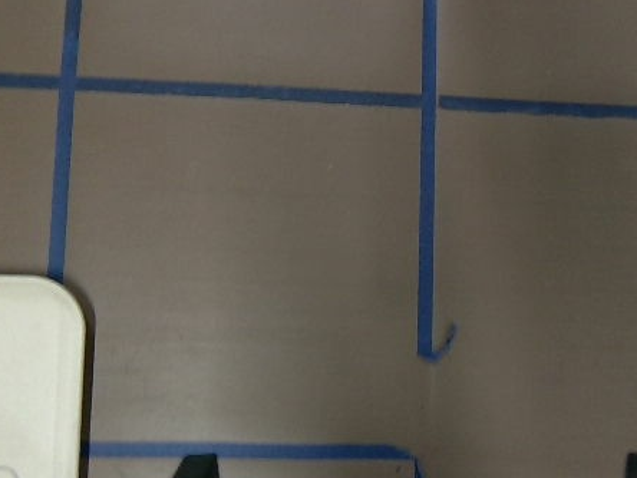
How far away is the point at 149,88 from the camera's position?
1.488 ft

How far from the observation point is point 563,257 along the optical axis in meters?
0.446

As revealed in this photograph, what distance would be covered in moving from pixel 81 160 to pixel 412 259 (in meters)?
0.228

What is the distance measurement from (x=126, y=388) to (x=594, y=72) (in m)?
0.383

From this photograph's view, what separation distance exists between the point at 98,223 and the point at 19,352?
3.72 inches

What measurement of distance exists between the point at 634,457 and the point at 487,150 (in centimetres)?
33.4

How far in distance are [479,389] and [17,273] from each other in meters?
0.310

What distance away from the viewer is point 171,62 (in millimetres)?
455

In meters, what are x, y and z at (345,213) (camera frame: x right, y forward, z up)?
(0.018, 0.448, 0.017)

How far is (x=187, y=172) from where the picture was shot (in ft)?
1.476

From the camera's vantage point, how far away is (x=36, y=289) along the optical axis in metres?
0.442

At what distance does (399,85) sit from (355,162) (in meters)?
0.062

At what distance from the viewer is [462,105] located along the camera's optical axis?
0.453 m

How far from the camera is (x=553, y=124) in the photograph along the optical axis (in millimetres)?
452

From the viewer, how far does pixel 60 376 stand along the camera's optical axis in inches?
17.30

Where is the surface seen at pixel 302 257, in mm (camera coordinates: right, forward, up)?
(-11, 446, -12)

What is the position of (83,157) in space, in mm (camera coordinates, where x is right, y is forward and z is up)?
(-153, 451, 54)

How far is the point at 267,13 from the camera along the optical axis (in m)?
0.457
